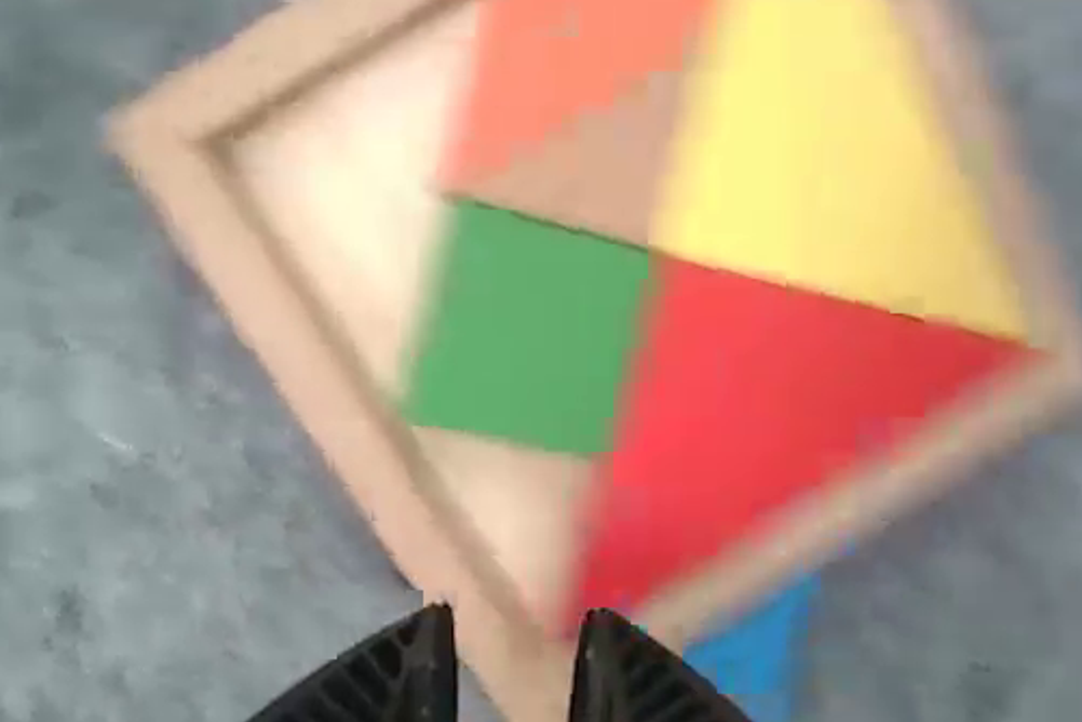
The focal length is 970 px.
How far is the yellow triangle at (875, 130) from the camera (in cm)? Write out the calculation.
Real span ≈ 4.3 cm
Edges: (835, 294), (900, 34)
Apparent span = √((900 - 835)² + (294 - 34)²) = 268 px
Distance from the camera = focal length · real span / apparent span = 970 · 4.3 / 268 = 15.6 cm
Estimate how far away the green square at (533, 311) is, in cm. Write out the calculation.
Real span ≈ 3.5 cm
Edges: (502, 438), (554, 226)
Apparent span = √((554 - 502)² + (438 - 226)²) = 218 px
Distance from the camera = focal length · real span / apparent span = 970 · 3.5 / 218 = 15.6 cm
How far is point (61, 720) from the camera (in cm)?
16.8
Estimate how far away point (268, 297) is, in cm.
15.6
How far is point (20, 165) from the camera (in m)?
0.155
